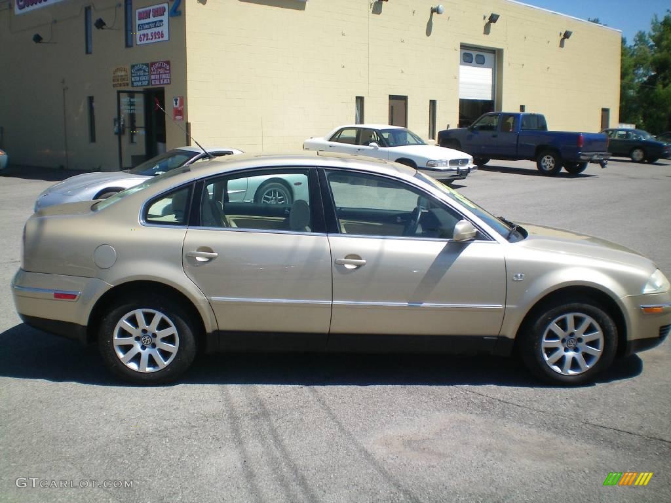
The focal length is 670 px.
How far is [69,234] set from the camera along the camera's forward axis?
4707 mm

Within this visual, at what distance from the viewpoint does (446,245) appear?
15.5 ft

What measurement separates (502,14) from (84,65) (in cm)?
1845

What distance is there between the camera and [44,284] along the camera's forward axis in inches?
185

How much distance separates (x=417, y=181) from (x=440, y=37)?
2424 centimetres

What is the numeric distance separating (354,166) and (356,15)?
20146 mm

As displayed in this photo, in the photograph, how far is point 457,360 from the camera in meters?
5.46

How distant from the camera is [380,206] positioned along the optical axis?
6.06 metres

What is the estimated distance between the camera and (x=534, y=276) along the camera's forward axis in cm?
470

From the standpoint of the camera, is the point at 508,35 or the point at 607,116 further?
the point at 607,116

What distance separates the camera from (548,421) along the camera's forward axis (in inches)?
170

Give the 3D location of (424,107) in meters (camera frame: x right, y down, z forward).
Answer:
(3.63, -5.83, 27.03)

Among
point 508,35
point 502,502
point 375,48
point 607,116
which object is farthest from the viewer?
point 607,116

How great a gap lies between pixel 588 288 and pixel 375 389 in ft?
5.53

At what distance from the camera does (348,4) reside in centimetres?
2317

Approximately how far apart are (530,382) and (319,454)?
6.34 ft

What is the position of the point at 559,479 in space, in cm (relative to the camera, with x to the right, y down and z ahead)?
(122, 124, 363)

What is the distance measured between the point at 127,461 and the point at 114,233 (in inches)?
65.4

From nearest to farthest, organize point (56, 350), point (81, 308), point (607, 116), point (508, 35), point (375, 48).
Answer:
point (81, 308) → point (56, 350) → point (375, 48) → point (508, 35) → point (607, 116)

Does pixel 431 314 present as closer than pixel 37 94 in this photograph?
Yes

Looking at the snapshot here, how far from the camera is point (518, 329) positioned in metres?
4.82

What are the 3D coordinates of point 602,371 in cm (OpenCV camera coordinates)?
(201, 90, 501)

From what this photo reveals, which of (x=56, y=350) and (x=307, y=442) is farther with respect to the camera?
(x=56, y=350)
